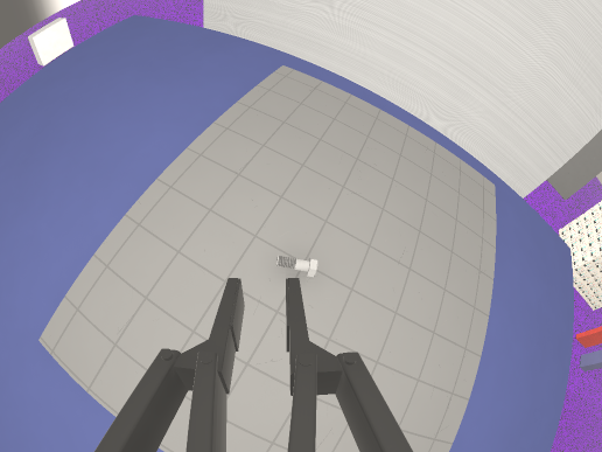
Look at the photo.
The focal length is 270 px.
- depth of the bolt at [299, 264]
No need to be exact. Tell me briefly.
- Roughly 19 centimeters from the viewpoint.
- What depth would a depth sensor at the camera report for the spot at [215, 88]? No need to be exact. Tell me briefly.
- Approximately 28 centimeters.
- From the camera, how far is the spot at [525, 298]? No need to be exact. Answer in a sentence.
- Its depth is about 24 centimeters.
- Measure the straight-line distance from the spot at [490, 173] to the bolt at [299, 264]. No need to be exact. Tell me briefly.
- Just about 32 centimeters.
